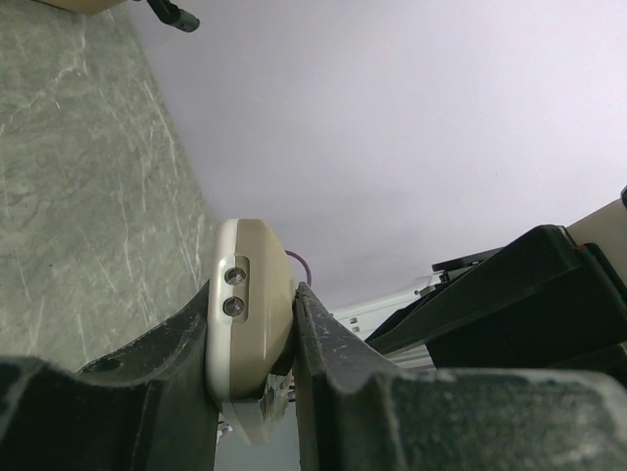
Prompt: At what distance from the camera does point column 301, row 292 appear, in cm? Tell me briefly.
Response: The depth of point column 301, row 292 is 12.9 cm.

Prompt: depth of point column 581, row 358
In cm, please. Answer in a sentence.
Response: Looking through the camera, point column 581, row 358 is about 17.4 cm away.

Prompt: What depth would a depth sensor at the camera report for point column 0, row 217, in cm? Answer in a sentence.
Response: From the lens, point column 0, row 217 is about 32.0 cm away.

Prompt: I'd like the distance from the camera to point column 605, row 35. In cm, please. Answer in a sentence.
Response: In camera coordinates, point column 605, row 35 has a depth of 62.3 cm.

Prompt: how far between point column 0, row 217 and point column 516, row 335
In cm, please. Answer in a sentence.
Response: The straight-line distance between point column 0, row 217 and point column 516, row 335 is 37.1 cm.

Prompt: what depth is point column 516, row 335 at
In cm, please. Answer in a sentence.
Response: In camera coordinates, point column 516, row 335 has a depth of 20.0 cm.

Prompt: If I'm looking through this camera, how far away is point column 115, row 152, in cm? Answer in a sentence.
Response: Judging by eye, point column 115, row 152 is 50.0 cm from the camera.

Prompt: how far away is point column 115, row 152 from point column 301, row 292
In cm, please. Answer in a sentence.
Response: The estimated distance from point column 115, row 152 to point column 301, row 292 is 45.7 cm.

